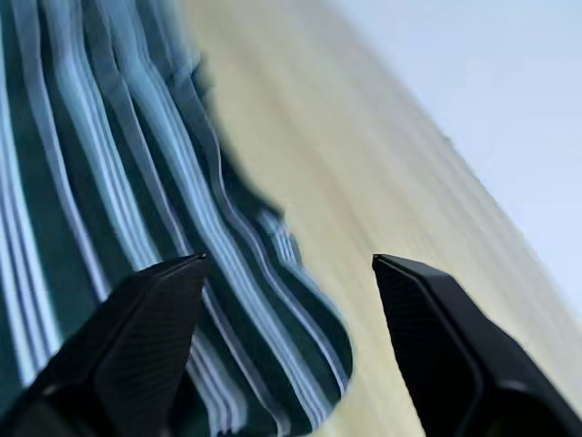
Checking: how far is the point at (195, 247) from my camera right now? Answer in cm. Somewhere near 13.9 cm.
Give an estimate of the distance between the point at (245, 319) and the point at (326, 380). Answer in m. About 0.054 m.
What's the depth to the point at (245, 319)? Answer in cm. Roughly 13.6 cm from the viewpoint.
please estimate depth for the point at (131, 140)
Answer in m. The depth is 0.146 m.
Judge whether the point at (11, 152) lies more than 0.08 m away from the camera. Yes.
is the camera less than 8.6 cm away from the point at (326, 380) No.
